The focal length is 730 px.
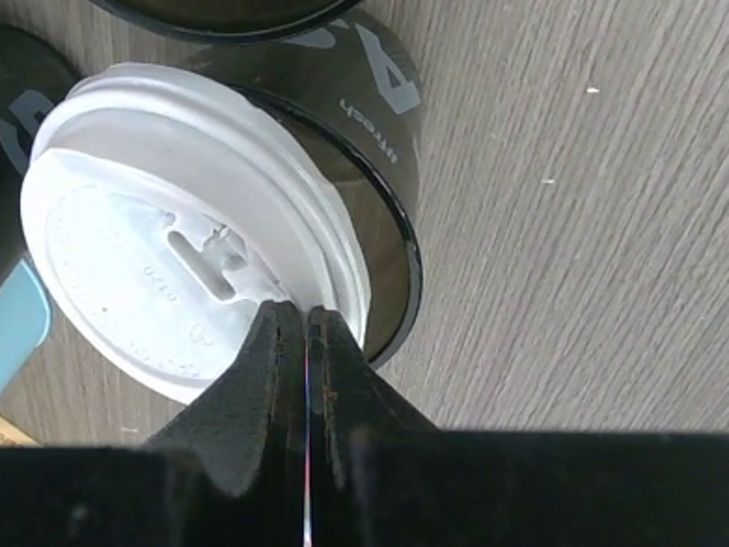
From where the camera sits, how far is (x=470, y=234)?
0.264 meters

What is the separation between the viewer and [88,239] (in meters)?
0.160

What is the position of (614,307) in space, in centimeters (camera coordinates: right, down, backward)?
(9.0, 1.2, -27.1)

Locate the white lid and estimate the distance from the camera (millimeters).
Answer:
[191,258], 155 millimeters

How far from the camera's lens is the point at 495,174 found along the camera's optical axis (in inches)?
9.66

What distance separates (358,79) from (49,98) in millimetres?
116

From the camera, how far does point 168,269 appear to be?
0.523 feet

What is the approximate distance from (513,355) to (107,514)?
277mm

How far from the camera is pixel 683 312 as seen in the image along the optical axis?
0.266 metres

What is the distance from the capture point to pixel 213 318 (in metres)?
0.164

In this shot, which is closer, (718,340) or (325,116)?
(325,116)

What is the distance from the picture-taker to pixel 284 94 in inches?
6.01

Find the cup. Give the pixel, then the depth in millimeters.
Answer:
(388, 129), 176 millimeters

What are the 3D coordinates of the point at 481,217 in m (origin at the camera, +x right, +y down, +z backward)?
(0.041, -0.020, -0.258)

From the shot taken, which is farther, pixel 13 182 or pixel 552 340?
pixel 552 340

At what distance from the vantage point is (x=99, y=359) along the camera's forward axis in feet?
1.208

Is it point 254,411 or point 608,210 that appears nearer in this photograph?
point 254,411

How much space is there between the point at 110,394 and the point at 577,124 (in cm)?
28.0

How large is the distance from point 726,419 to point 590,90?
0.153m
